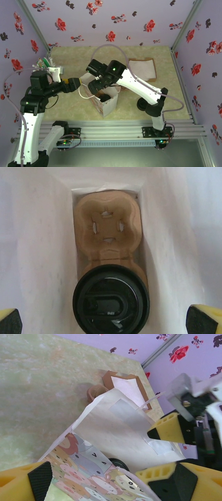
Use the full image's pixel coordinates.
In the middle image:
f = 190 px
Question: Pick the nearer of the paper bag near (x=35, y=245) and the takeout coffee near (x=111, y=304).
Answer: the paper bag

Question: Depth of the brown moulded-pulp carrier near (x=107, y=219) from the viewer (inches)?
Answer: 13.3in

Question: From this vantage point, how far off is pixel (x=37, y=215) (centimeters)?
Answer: 16.8cm

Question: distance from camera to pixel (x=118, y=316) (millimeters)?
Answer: 208mm

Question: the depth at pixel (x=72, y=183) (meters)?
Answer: 0.246m

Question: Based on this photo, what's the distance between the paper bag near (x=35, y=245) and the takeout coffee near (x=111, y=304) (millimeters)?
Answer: 101mm

